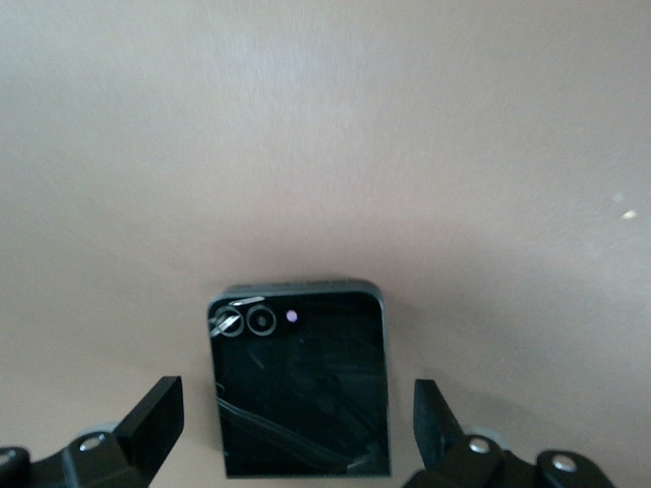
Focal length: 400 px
**Checking: how far is point (362, 99) from my camera right now? Answer in a sentence.**
The estimated depth of point (362, 99) from the camera is 157 mm.

**What's the as-the-crow-flies distance from point (582, 208) to point (165, 194)? Answer in a sentence.**
The straight-line distance between point (582, 208) and point (165, 194) is 173 mm.

**Find the distance between point (165, 194) and the camera. Answer in a sentence.**
From the viewpoint of this photo, point (165, 194) is 169 mm away.

**Please give distance of point (317, 15) from point (170, 120). Answer in a sentence.**
The actual distance between point (317, 15) and point (170, 120) is close to 74 mm.

**Can you tell how far point (582, 208) is from the camera? Answer in a sentence.**
Point (582, 208) lies at roughly 157 mm from the camera.

**Say the depth of point (457, 343). Answer in a sentence.**
The distance between the lens and point (457, 343) is 169 mm.

**From this vantage point, how far off is point (170, 120)? Answer in a sentence.**
The depth at point (170, 120) is 164 mm.

